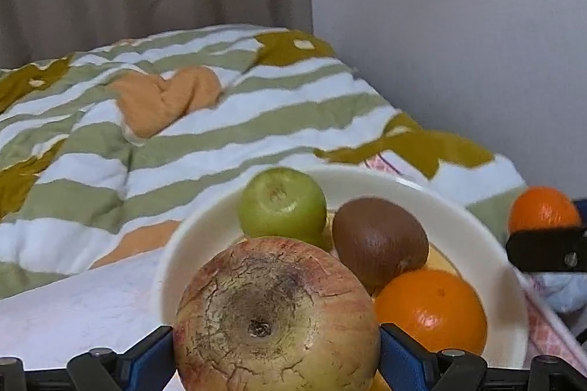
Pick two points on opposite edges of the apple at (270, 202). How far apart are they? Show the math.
True span ≈ 5.0 cm
Endpoints: (240, 199), (326, 209)
Apparent span = √((326 - 240)² + (209 - 199)²) = 87 px
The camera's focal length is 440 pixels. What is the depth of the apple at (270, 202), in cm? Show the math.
Distance = focal length · true span / apparent span = 440 · 5.0 / 87 = 25.3 cm
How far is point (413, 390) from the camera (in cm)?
10.9
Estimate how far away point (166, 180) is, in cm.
64.7
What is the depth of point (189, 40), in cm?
103.3
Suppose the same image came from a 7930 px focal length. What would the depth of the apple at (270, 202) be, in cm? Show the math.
Distance = focal length · true span / apparent span = 7930 · 5.0 / 87 = 455.7 cm
